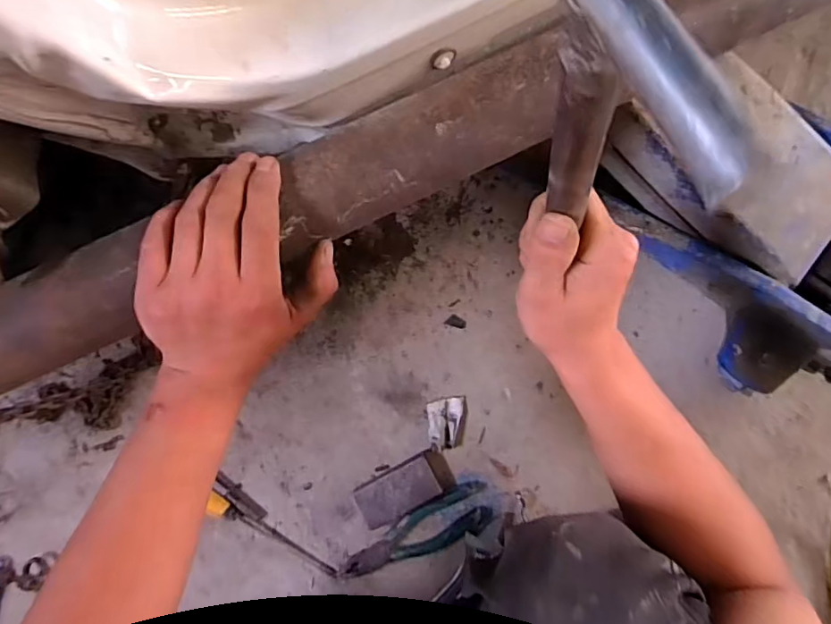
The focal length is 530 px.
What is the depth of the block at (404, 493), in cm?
68.4
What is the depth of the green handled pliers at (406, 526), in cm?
68.6
